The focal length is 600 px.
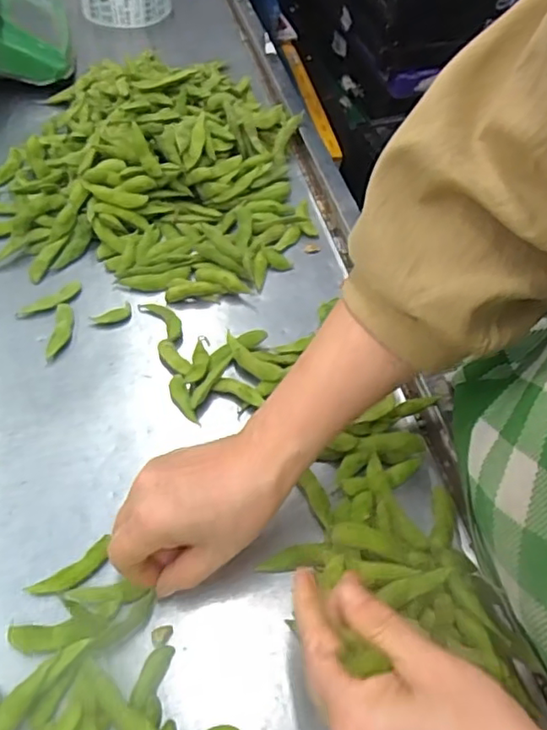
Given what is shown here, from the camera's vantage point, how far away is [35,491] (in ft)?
1.344

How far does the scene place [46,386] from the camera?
1.531 ft

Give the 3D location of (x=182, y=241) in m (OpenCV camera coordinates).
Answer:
(-0.087, -0.115, 0.555)

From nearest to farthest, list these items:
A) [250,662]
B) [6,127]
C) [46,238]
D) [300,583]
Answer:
[300,583], [250,662], [46,238], [6,127]

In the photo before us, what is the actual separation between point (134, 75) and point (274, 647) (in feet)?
1.917

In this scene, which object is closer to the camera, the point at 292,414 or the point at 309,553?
the point at 292,414

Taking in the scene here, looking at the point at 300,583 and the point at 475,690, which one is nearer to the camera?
the point at 475,690

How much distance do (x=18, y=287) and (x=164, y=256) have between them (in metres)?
0.135

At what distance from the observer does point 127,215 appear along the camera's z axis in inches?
22.17

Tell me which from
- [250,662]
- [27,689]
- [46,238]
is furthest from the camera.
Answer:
[46,238]

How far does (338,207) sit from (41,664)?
1.501ft

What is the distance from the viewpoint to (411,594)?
360 mm

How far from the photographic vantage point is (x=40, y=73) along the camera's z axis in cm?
69.1

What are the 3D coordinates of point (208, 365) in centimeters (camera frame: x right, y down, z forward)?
(-5.4, 0.1, 47.6)

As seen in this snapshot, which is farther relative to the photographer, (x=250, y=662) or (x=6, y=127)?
(x=6, y=127)

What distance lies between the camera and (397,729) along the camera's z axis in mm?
235

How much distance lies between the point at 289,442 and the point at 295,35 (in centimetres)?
121.8

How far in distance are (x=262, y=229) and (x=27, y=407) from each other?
276 mm

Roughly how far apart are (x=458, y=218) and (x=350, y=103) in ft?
3.104

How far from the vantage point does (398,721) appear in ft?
0.775

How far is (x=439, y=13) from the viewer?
3.196 ft

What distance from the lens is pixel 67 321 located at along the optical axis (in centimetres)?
49.9

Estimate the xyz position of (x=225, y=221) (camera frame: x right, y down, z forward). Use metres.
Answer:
(-0.049, -0.141, 0.586)
